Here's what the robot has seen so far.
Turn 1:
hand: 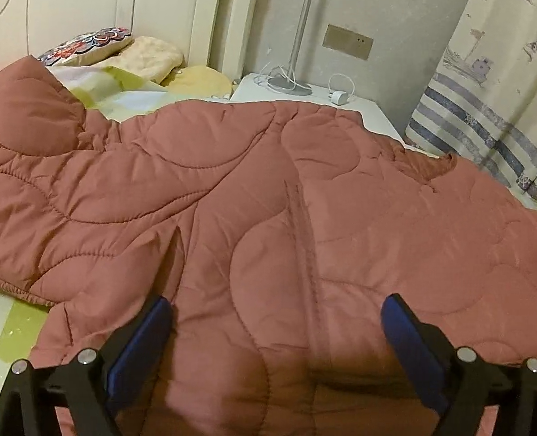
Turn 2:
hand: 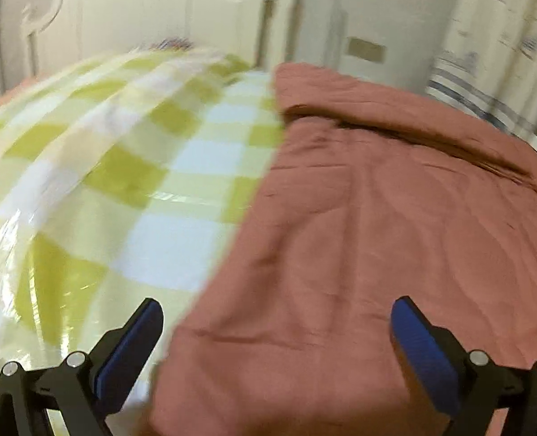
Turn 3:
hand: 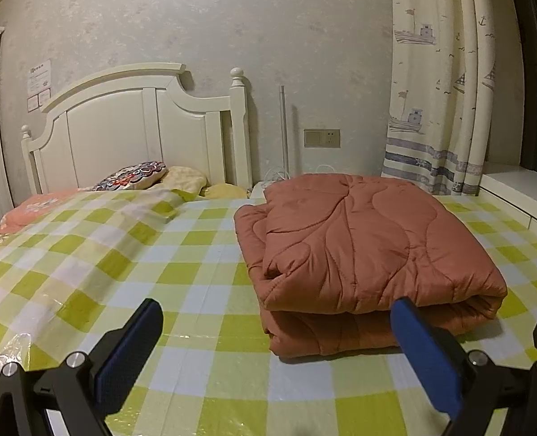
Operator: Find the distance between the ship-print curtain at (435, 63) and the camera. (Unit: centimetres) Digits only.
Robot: 68.1
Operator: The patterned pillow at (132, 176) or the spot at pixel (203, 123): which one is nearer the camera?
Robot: patterned pillow at (132, 176)
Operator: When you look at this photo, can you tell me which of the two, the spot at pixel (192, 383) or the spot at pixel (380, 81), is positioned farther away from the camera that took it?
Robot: spot at pixel (380, 81)
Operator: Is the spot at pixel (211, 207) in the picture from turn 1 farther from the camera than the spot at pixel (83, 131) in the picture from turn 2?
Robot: no
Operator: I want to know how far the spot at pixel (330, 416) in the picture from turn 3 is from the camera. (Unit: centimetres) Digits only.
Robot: 16.8
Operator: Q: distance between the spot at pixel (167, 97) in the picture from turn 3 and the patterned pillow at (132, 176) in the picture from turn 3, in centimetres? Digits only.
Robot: 40.9
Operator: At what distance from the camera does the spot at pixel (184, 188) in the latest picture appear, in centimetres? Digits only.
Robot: 102.9
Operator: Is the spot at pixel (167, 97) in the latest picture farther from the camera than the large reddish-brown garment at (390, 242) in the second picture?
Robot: yes
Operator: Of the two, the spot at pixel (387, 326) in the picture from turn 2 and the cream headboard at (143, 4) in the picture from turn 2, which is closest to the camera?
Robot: spot at pixel (387, 326) in the picture from turn 2
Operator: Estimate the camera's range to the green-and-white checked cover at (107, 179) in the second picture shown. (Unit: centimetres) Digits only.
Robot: 17.8
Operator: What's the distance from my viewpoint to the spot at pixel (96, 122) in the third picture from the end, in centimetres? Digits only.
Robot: 19.9
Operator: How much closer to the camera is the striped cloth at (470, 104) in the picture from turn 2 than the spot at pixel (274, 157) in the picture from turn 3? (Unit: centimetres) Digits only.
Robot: 53.1
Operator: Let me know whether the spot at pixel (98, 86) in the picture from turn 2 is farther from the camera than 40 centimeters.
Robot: no
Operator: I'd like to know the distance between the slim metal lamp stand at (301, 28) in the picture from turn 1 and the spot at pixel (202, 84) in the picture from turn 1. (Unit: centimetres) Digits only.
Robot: 36.7
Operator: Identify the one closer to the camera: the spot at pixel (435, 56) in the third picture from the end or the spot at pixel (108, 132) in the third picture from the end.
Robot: spot at pixel (108, 132) in the third picture from the end
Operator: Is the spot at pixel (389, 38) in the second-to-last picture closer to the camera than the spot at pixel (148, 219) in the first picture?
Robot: no
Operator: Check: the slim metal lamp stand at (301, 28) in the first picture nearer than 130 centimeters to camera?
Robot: yes
